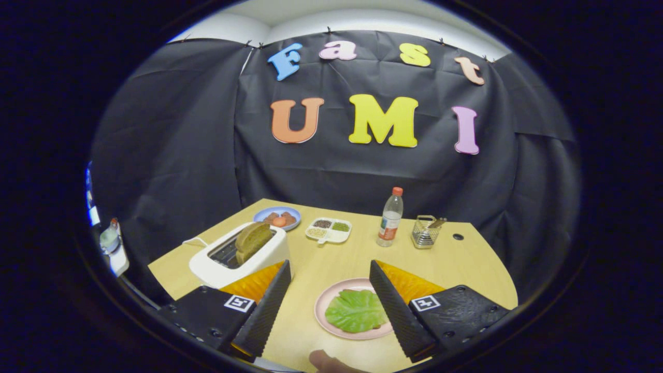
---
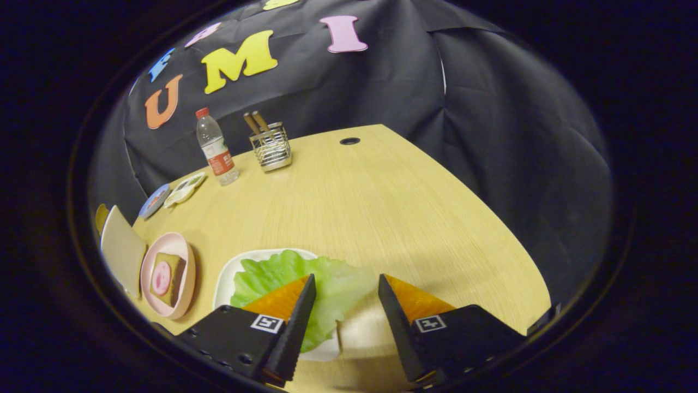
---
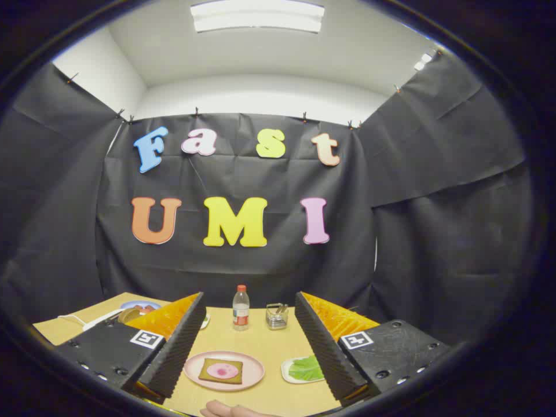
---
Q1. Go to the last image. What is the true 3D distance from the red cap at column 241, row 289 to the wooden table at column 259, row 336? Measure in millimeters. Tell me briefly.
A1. About 229 millimeters, straight-line.

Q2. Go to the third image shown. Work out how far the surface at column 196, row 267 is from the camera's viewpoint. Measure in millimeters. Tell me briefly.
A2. 903 millimeters, roughly.

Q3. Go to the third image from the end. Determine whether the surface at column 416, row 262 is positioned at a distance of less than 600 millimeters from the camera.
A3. yes

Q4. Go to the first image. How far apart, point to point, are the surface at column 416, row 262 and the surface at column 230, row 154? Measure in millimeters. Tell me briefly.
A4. About 1102 millimeters.

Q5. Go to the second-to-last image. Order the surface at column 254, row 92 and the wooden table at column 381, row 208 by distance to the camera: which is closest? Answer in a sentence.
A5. The wooden table at column 381, row 208 is in front.

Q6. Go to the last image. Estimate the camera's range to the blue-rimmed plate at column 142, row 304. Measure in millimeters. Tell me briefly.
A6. 567 millimeters from the camera.

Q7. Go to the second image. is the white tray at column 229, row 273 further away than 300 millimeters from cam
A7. no

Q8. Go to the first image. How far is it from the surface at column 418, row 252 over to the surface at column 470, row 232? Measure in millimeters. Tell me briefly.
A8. Approximately 339 millimeters.

